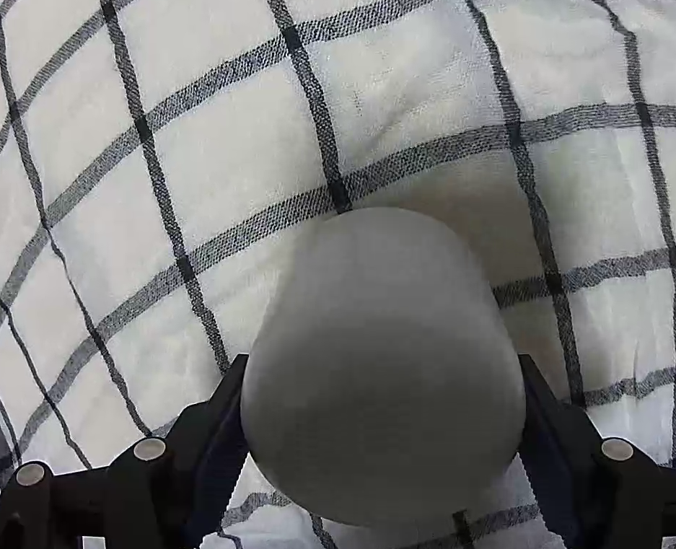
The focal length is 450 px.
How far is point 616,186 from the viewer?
12.0 cm

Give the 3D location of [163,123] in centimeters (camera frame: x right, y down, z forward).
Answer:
(-6.0, -5.0, 13.5)

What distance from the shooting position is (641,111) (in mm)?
112

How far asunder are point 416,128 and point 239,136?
55mm

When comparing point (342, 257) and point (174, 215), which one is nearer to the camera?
point (342, 257)

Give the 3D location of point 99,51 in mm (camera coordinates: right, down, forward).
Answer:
(-90, -79, 130)

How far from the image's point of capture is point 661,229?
12.2 centimetres

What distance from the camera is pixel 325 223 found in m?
0.129

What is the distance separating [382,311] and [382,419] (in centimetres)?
2.1

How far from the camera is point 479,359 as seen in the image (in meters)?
0.081

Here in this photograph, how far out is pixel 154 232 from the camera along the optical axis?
0.480 ft

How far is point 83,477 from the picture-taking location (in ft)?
0.233

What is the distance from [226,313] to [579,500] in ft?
0.401

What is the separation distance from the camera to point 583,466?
0.066m

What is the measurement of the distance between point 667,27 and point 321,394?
15.7 cm

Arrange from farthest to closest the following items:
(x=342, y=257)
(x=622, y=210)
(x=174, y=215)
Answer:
1. (x=174, y=215)
2. (x=622, y=210)
3. (x=342, y=257)

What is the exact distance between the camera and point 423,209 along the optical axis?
132 millimetres

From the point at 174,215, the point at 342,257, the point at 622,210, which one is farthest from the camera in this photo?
the point at 174,215

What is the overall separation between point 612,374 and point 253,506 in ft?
0.522

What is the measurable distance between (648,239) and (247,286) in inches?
5.45

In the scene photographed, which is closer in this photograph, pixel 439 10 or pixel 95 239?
pixel 439 10

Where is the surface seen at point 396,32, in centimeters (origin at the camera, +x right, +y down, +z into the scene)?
(1.6, -7.2, 11.8)
